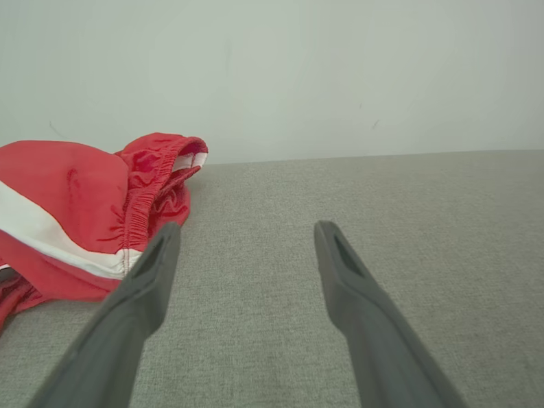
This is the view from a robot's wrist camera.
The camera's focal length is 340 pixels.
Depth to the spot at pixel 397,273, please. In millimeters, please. 262 mm
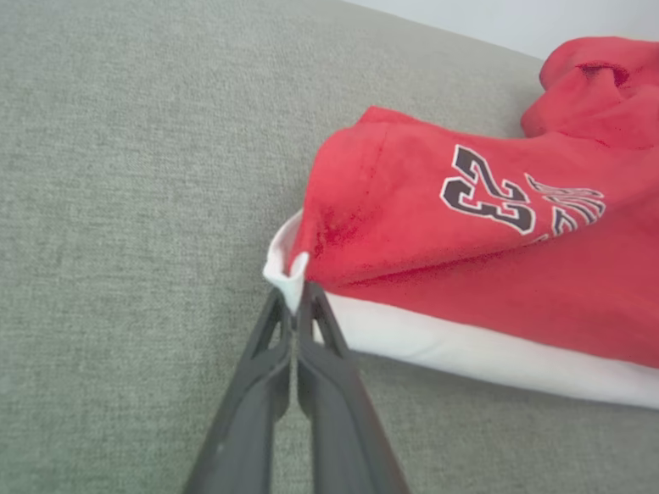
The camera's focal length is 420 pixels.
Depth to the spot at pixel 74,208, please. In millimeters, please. 137 mm
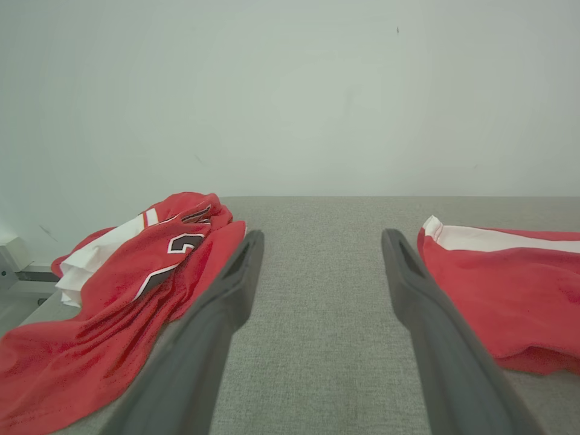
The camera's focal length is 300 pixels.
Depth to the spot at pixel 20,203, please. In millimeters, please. 815 mm
